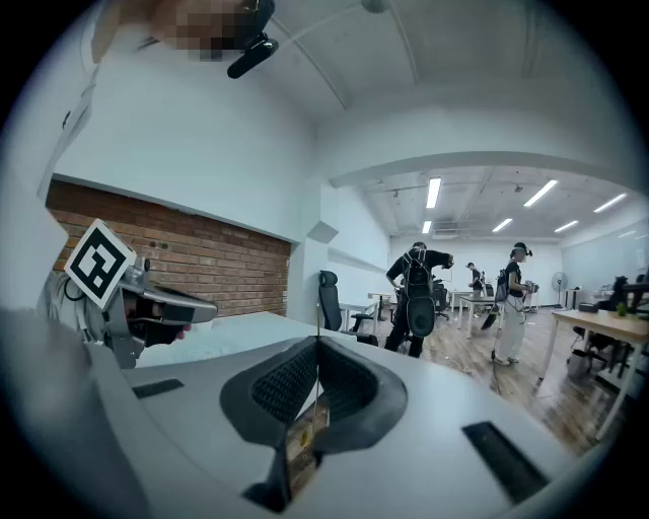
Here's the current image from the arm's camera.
Between the spot at pixel (199,332) and the spot at pixel (339,183), the nearer to the camera turns out to be the spot at pixel (199,332).
The depth of the spot at pixel (306,207) is 1.48 m.
The office chair located at (330,301) appears at a camera distance of 1.51 m.
The direct distance between the office chair located at (330,301) and the spot at pixel (353,205) works out to 1.91 m.
The estimated depth of the spot at pixel (247,173) from the camera is 0.96 m.
Between the spot at pixel (199,332) and the spot at pixel (369,239), the distance is 3.38 m.
Between the spot at pixel (411,216) and the spot at pixel (369,239), the object deeper in the scene is the spot at pixel (411,216).
Going straight from the spot at pixel (411,216) to the spot at pixel (306,207) covers 4.07 m.
